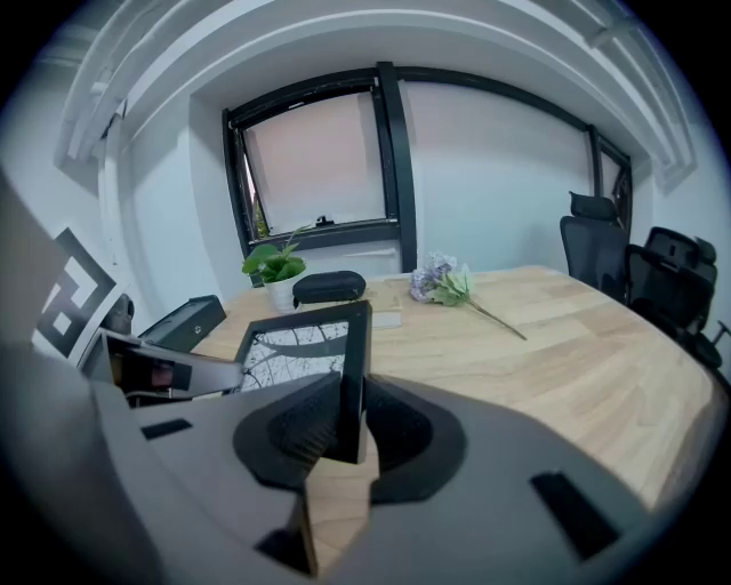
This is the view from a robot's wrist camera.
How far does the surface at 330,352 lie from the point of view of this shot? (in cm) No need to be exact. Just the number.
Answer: 13
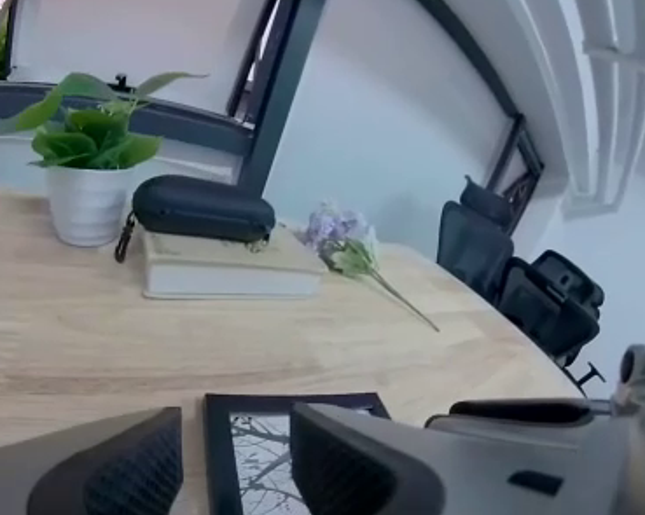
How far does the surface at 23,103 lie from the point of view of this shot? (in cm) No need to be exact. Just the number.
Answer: 34
